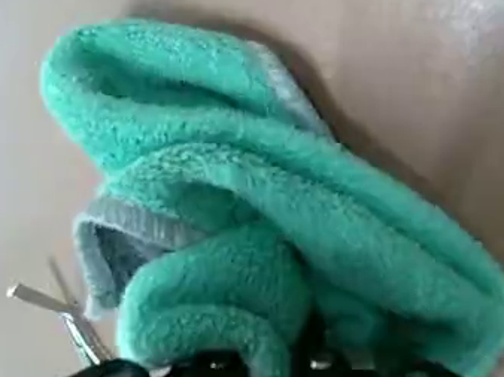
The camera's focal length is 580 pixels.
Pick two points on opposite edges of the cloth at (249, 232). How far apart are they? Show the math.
Physical span ≈ 6.0 cm
Edge pixels: (132, 360), (334, 140)
Span in the image = √((334 − 132)² + (360 − 140)²) = 299 px
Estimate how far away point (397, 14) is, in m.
0.119
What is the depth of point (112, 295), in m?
0.149
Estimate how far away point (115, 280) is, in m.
0.147
